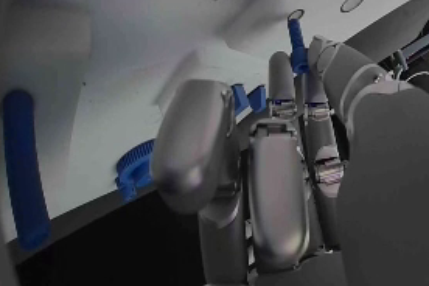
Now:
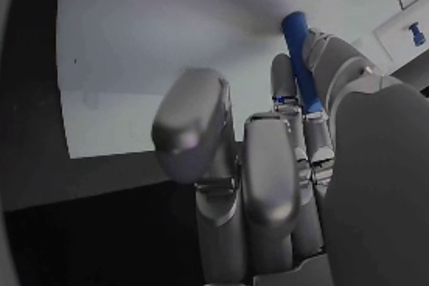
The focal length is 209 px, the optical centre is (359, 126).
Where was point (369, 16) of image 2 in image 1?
[189, 15]
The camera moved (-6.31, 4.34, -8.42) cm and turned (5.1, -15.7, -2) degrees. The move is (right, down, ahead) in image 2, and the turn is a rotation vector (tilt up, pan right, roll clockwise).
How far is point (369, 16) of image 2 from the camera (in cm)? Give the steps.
Same point in image 1: (189, 15)
Lens distortion: too large to triangulate
Depth by eye ≈ 17.8 cm
